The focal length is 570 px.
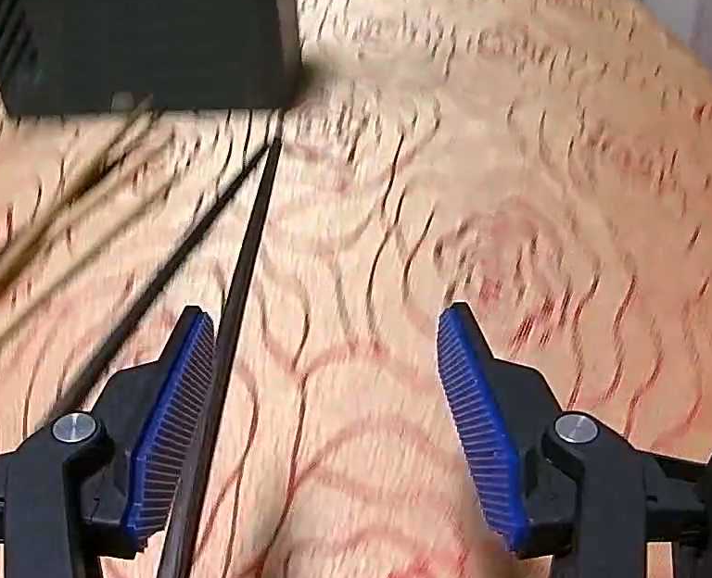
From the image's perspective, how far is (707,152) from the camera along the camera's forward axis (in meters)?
0.279

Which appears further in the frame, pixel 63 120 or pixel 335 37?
pixel 335 37

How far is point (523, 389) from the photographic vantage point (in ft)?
0.313

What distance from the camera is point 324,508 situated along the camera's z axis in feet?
0.534

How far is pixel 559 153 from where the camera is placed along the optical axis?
28.2cm

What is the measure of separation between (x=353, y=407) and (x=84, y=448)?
4.71 inches

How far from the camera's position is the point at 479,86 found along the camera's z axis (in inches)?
13.14

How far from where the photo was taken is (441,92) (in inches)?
13.06

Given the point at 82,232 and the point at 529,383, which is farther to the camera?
the point at 82,232

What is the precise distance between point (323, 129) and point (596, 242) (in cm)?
15.9

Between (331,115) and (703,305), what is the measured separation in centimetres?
22.1

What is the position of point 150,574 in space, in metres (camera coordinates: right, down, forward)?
(-0.057, 0.087, 0.145)

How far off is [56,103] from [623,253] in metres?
0.342

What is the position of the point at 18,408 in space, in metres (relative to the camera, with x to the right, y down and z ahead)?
(-0.123, 0.050, 0.183)

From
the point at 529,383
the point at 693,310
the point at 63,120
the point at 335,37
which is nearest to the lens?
the point at 529,383

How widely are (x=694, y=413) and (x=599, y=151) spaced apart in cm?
16.3

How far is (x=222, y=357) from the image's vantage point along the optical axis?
0.663ft

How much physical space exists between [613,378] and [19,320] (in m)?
0.233

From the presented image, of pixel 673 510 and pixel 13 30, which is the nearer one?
pixel 673 510

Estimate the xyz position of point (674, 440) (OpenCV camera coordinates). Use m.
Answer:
(0.107, 0.056, 0.168)

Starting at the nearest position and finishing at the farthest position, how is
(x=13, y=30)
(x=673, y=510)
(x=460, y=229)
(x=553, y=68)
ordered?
(x=673, y=510) → (x=460, y=229) → (x=13, y=30) → (x=553, y=68)

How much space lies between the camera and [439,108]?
0.318m

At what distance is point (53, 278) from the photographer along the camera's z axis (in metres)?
0.228
